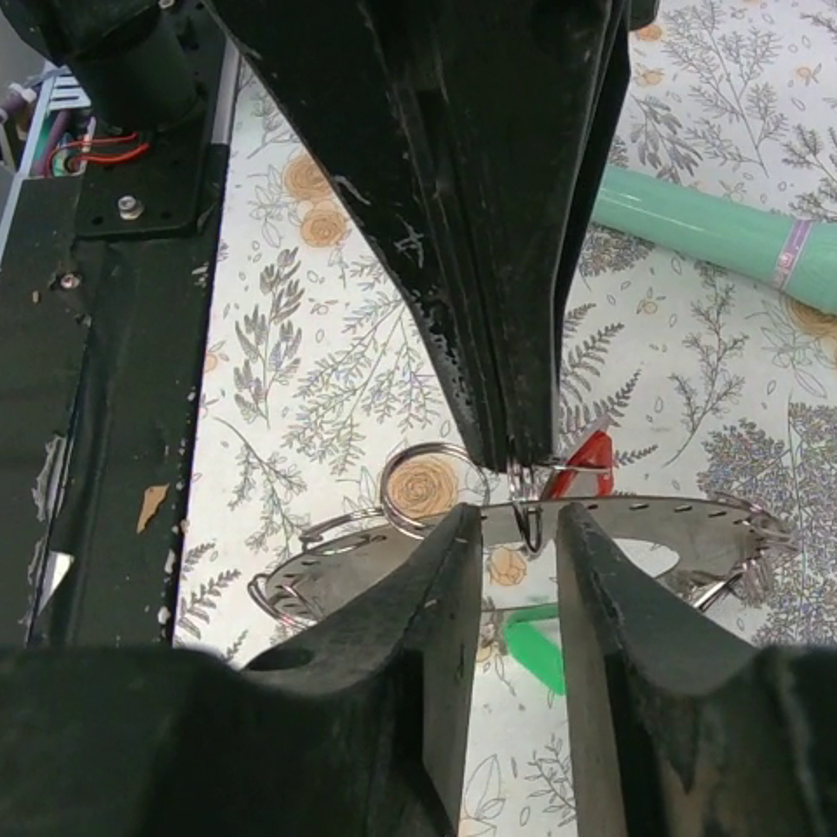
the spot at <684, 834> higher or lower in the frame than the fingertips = lower
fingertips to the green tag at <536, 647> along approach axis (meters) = 0.06
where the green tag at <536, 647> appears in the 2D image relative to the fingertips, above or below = below
